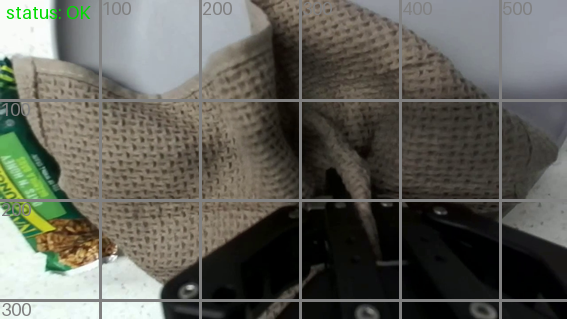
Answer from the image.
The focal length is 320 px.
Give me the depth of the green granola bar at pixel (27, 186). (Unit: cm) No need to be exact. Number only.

18

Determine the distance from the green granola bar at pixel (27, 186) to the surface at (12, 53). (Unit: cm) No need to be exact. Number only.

7

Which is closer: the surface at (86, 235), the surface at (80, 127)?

surface at (80, 127)

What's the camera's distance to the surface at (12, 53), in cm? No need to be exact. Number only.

18

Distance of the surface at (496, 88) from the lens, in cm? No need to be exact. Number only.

17

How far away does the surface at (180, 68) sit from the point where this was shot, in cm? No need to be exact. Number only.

18

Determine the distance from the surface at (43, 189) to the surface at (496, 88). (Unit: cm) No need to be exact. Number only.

26

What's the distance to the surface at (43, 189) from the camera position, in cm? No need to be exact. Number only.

18

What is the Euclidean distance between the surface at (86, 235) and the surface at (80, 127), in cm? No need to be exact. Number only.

8

